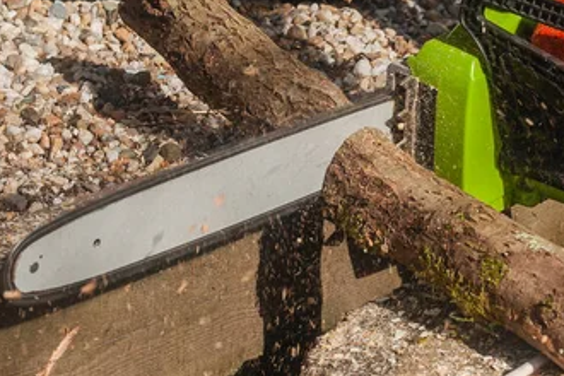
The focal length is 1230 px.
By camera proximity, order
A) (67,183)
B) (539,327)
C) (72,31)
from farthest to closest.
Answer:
1. (72,31)
2. (67,183)
3. (539,327)

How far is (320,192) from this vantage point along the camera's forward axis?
2.45 metres

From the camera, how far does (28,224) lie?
266cm

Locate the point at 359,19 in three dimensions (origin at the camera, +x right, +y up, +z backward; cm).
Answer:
(26, 56, -410)

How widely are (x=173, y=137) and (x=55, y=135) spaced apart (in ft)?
1.04

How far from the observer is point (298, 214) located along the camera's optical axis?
8.50ft

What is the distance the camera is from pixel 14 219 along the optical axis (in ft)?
8.89

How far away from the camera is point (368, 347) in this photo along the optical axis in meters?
2.31

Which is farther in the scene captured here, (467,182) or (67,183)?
(67,183)

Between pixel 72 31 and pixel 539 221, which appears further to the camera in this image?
pixel 72 31

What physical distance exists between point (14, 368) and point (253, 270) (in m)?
0.54

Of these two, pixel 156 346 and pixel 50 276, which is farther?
pixel 156 346

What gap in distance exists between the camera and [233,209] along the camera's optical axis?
2350mm

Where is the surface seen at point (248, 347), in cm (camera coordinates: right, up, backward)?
(-7, -35, -274)

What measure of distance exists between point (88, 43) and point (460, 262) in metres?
1.99

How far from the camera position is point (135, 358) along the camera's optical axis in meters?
2.57

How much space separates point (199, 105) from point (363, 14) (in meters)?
0.84

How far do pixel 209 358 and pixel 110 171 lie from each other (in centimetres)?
77

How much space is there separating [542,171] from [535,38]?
262mm

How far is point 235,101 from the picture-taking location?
2915 millimetres

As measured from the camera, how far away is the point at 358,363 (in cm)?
227

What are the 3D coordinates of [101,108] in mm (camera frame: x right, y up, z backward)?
(-513, 227, -3552)

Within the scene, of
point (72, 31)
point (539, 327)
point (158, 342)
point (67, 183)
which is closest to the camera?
point (539, 327)
